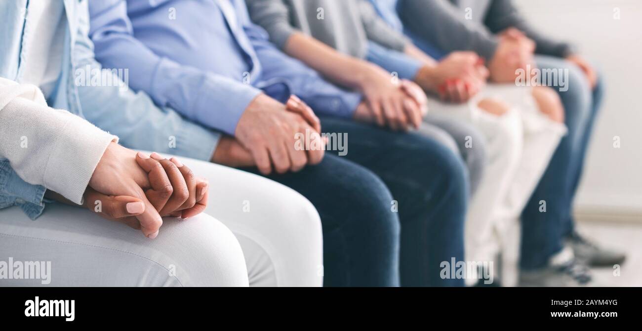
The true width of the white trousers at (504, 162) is 0.43 meters.
